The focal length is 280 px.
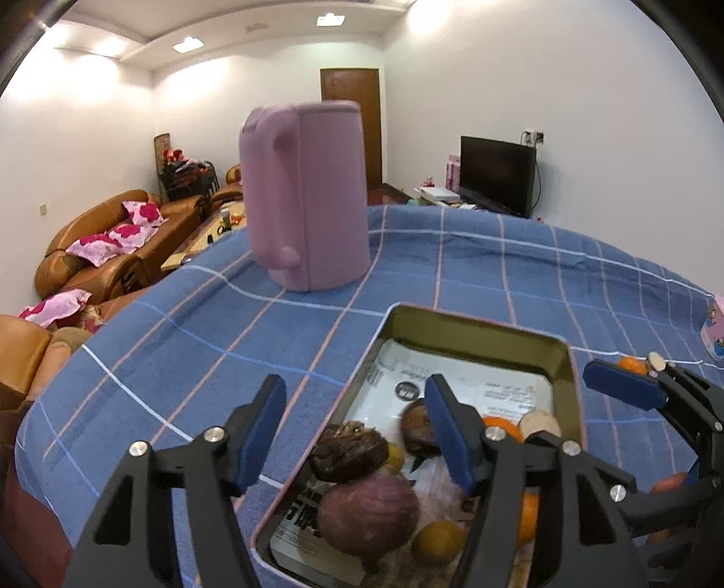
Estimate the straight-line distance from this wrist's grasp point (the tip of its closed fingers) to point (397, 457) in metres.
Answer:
0.059

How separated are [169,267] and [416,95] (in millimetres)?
3079

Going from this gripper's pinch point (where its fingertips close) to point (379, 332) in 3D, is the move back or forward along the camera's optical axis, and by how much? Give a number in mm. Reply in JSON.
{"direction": "forward", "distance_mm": 62}

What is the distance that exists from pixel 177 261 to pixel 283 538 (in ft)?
5.263

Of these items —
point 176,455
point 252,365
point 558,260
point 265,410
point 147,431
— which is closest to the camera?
point 176,455

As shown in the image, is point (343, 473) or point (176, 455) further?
point (343, 473)

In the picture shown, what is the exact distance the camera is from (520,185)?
130.5cm

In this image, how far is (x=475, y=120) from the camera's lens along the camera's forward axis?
1680mm

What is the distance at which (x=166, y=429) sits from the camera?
6.43 inches

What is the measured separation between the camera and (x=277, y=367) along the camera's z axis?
0.225 meters

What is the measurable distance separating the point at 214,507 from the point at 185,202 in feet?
11.607

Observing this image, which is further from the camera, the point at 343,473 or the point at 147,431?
the point at 147,431

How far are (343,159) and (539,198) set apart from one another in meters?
1.646

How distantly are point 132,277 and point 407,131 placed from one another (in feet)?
11.103

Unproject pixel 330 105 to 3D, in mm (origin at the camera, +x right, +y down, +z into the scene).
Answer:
(-24, -205, 221)

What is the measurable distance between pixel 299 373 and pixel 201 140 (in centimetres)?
440.8

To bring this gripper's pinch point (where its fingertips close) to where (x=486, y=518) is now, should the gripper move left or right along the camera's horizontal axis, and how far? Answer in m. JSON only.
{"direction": "right", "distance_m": 0.030}

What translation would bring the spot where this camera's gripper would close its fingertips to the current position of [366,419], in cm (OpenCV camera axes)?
(0.8, 4.1, 4.8)

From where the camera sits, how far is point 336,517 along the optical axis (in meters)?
0.092

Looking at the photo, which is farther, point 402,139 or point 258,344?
point 402,139

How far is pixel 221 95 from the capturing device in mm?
2754

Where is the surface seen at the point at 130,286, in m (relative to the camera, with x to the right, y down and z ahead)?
(-1.518, -0.154, 1.419)

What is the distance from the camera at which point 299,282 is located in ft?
1.040

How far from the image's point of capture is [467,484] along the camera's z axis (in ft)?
0.202

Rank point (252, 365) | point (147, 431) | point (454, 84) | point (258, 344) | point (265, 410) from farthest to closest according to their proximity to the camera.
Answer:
1. point (454, 84)
2. point (258, 344)
3. point (252, 365)
4. point (147, 431)
5. point (265, 410)

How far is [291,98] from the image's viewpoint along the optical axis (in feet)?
10.067

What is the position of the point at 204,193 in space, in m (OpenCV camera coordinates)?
(-2.009, -1.551, 3.078)
